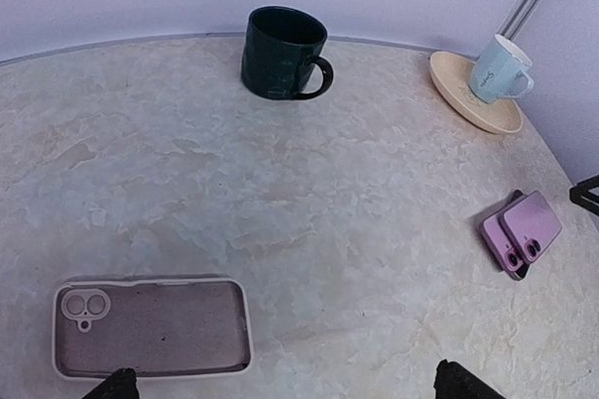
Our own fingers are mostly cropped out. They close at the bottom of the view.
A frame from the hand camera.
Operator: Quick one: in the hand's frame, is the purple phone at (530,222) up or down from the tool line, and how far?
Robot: Down: 3.3 in.
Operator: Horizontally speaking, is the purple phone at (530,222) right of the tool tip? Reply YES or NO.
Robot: YES.
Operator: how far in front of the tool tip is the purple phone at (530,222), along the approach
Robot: 10.4 in.
